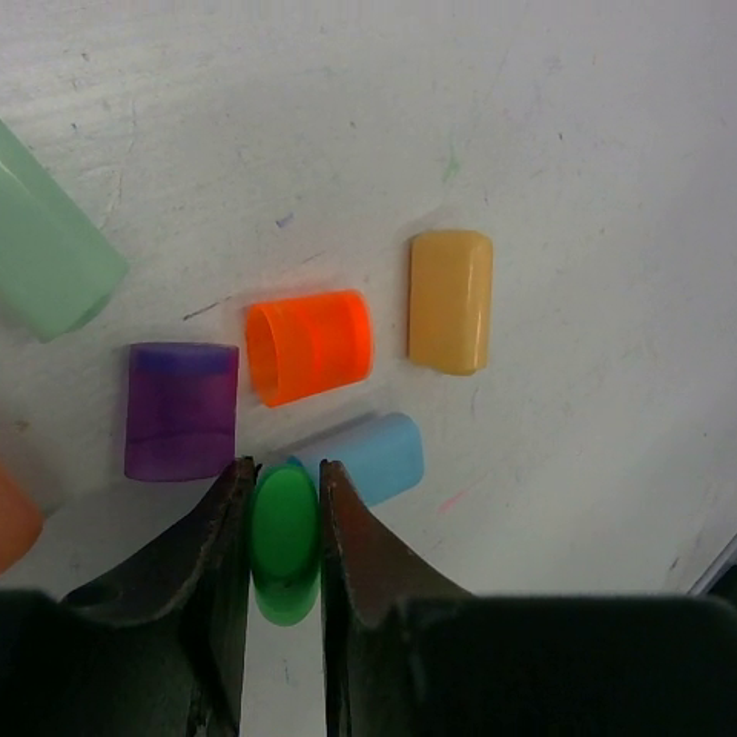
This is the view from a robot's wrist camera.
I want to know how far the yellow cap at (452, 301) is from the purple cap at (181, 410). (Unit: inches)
They're about 3 inches apart.
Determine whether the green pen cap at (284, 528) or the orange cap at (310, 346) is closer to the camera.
The green pen cap is closer.
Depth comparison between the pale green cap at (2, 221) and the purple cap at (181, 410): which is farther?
That would be the purple cap.
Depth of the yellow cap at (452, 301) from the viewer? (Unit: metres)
Maybe 0.17 metres.
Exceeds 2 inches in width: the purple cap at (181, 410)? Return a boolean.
false
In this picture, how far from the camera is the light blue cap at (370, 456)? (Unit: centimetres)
The camera is 17 centimetres from the light blue cap at (370, 456).
